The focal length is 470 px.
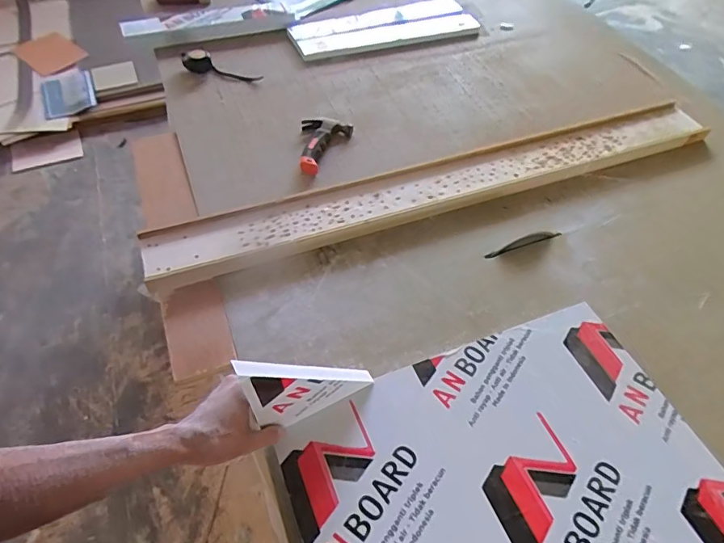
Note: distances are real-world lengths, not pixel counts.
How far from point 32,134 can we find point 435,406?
7.234 ft

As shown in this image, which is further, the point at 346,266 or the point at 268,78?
the point at 268,78

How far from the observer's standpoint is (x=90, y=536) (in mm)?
1192

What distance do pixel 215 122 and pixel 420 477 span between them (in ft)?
2.775

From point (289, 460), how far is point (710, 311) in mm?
686

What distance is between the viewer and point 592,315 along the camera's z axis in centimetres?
70.1

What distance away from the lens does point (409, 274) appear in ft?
2.545

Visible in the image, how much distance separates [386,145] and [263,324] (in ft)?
1.492

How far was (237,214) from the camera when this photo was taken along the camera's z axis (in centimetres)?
81.4

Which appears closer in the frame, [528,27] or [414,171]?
[414,171]

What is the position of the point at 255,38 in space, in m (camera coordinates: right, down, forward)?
(-0.257, -0.563, 1.143)

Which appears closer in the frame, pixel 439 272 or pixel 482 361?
pixel 482 361

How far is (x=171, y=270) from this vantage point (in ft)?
2.452

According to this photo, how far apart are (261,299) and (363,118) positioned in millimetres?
475

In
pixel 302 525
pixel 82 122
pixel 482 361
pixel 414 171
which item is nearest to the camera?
pixel 302 525

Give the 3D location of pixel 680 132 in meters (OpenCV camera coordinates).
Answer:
(0.651, -0.283, 0.967)

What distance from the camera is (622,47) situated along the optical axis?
1.158 meters

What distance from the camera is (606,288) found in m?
0.770

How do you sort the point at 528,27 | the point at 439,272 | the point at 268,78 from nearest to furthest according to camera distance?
the point at 439,272 → the point at 268,78 → the point at 528,27

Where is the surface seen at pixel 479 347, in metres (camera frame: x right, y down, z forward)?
(0.165, 0.106, 0.664)

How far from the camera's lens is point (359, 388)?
61.4 centimetres

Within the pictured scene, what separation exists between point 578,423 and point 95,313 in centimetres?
157.5

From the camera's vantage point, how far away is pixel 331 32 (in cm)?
112.4
